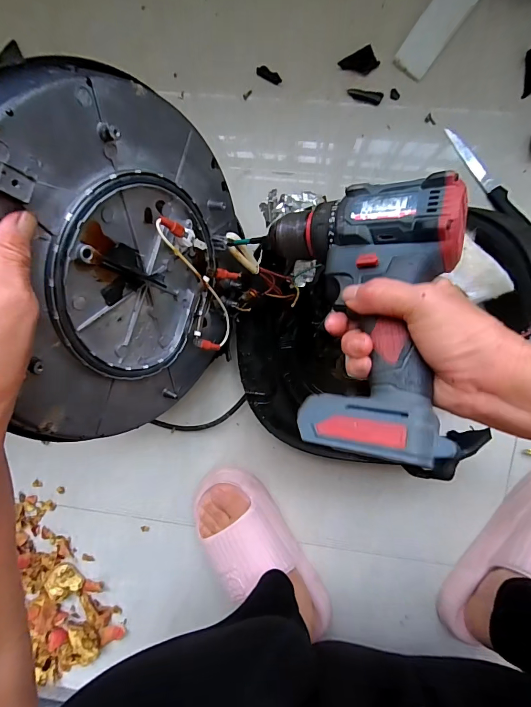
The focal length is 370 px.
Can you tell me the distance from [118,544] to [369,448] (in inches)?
20.58

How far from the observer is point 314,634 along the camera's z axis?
498mm

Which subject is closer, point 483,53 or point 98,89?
point 98,89

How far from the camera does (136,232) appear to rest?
277mm

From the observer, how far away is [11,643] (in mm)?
220

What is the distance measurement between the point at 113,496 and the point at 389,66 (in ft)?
2.230

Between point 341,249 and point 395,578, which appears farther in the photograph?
point 395,578

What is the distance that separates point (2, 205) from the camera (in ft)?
0.653

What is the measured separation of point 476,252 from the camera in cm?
36.2

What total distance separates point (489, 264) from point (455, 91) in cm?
23.3

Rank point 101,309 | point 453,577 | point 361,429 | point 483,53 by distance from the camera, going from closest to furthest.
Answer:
point 361,429
point 101,309
point 483,53
point 453,577

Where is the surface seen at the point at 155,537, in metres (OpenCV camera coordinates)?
(-0.165, 0.275, 0.553)

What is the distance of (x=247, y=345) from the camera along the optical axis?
1.481 ft

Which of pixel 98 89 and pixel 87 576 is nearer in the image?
pixel 98 89

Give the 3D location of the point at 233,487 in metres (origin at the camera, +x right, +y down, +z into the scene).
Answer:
(-0.043, 0.179, 0.495)

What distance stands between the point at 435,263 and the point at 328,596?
0.502 m

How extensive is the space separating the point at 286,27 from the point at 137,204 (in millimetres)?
340

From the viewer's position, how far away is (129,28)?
461mm

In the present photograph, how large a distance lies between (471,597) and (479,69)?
25.57 inches

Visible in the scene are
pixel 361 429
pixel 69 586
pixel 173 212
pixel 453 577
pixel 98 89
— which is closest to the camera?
pixel 361 429

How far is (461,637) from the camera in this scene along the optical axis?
497mm

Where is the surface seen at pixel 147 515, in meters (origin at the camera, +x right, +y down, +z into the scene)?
(-0.176, 0.242, 0.552)

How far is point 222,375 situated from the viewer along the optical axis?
1.658ft
